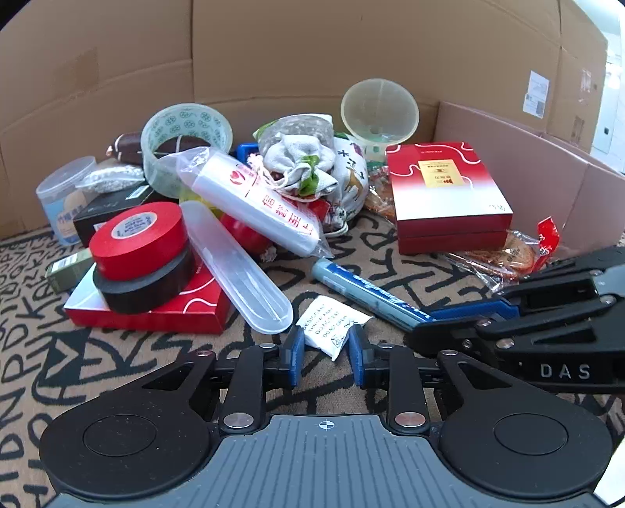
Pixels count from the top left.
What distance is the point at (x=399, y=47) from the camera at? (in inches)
12.2 inches from the camera.
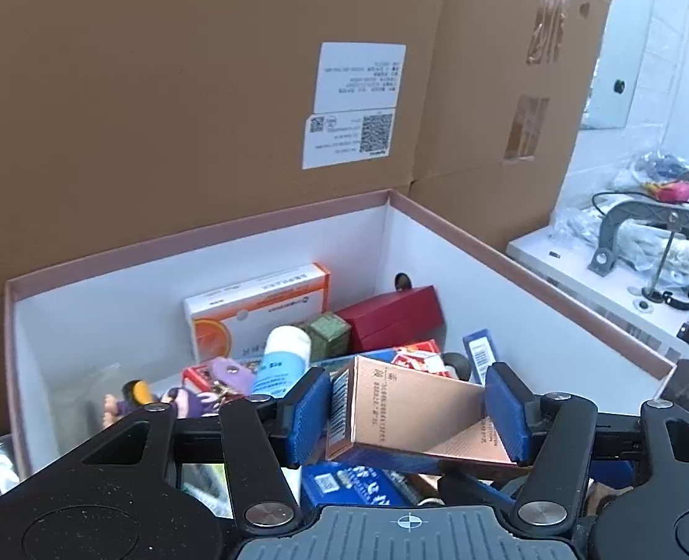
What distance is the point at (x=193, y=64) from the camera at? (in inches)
9.3 inches from the camera.
